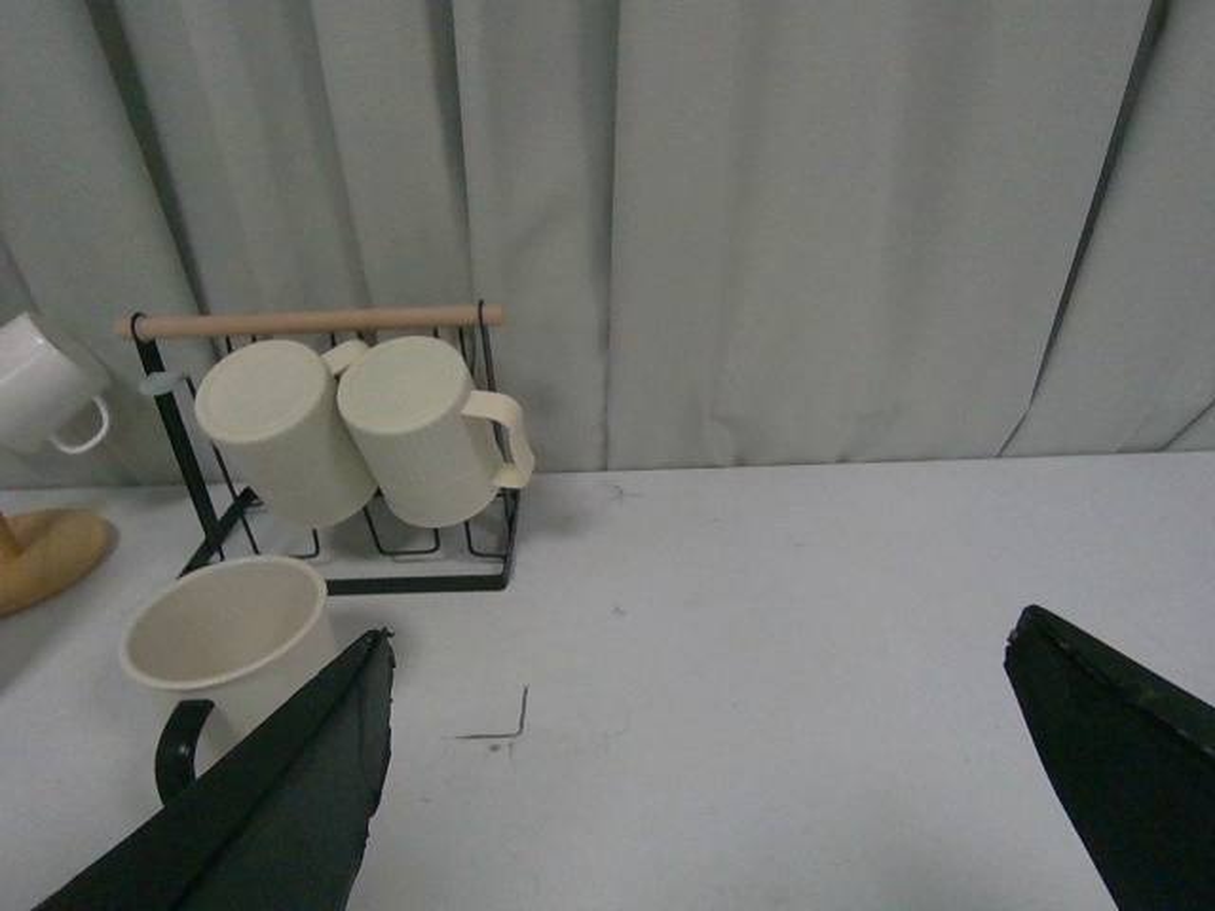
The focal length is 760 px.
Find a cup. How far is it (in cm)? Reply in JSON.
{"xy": [52, 378], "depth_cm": 47.6}
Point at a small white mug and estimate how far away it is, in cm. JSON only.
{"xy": [262, 407], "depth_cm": 41.1}
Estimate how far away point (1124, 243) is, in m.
0.51
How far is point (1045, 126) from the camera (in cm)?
46.5
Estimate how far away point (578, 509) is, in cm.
58.7
